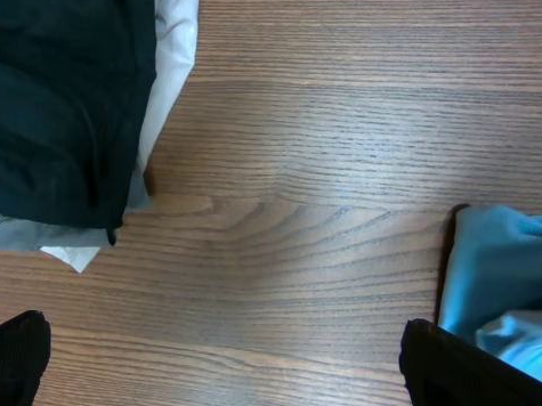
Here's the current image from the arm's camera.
Would pulling the black garment at (51, 65) to the right bring it closer to the centre of the photo?
(A) yes
(B) no
A
Which way should the cloth at (174, 16) be pushed to move it toward the nearest side edge of the photo, left or right?
(A) right
(B) left
B
Pushing the black garment at (51, 65) leftward: does that bring it nearer the image centre?
(A) yes
(B) no
B
